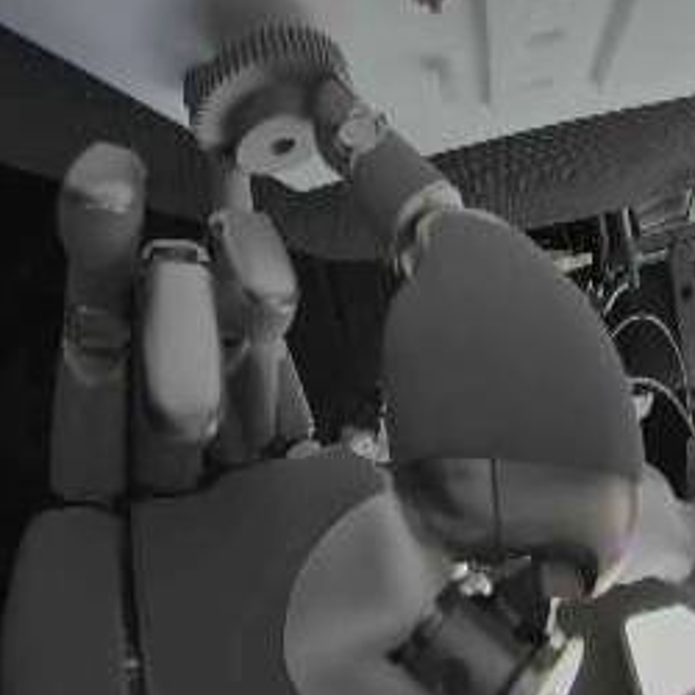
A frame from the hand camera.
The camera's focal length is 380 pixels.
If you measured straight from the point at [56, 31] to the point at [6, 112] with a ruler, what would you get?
About 0.081 m
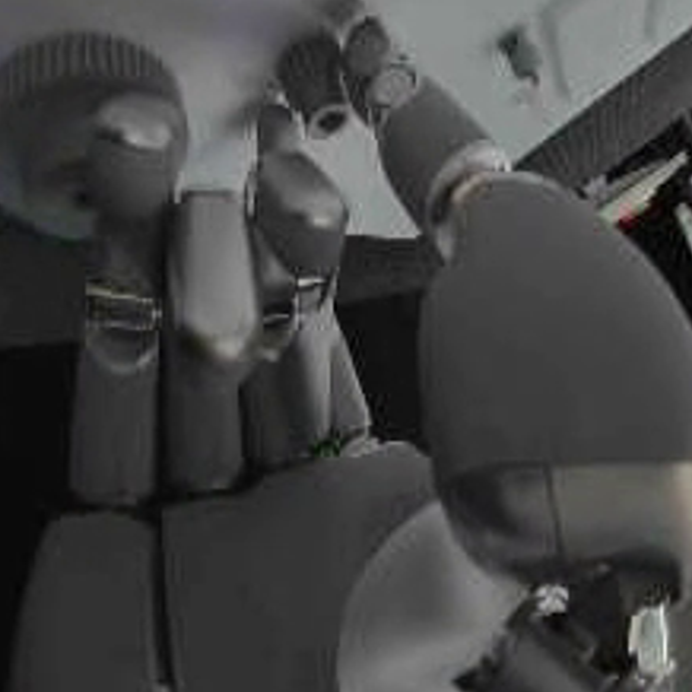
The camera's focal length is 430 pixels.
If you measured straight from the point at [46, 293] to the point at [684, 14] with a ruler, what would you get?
About 0.396 m
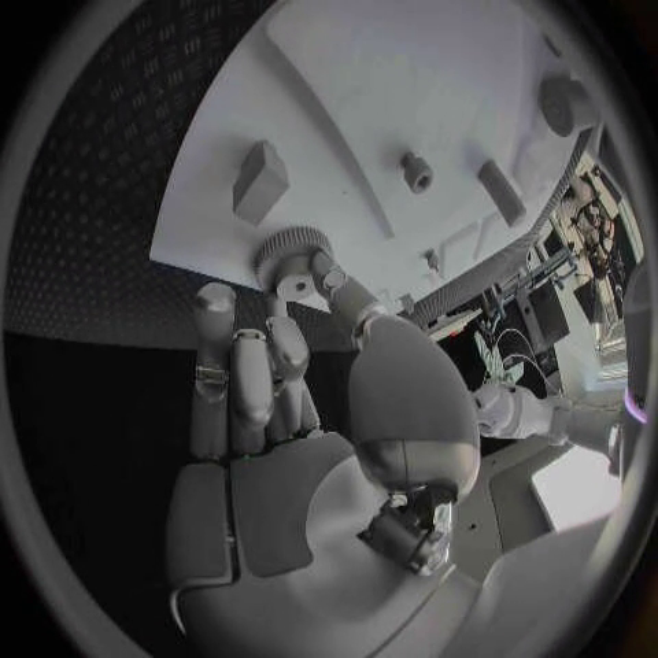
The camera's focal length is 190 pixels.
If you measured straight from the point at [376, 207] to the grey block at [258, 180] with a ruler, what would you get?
About 0.089 m
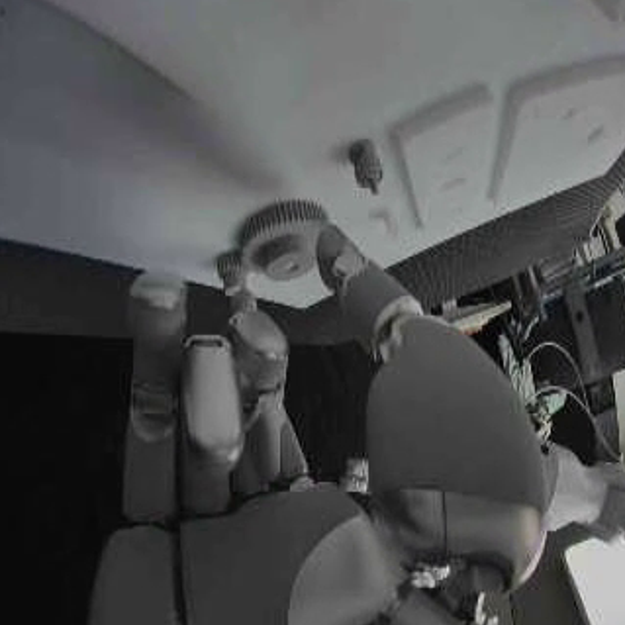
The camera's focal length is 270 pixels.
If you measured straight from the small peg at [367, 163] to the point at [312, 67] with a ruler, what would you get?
About 0.046 m
